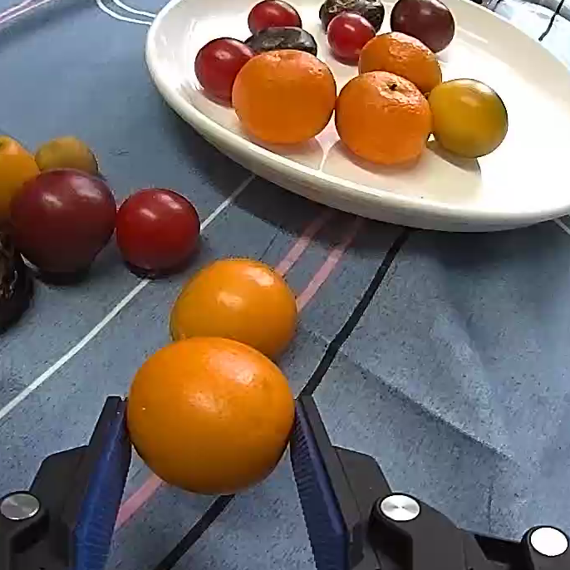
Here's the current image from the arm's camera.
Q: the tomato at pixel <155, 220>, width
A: 30 mm.
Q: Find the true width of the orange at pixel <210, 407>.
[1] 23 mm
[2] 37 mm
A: [2] 37 mm
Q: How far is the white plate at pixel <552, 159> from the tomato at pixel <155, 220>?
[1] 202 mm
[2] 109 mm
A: [1] 202 mm
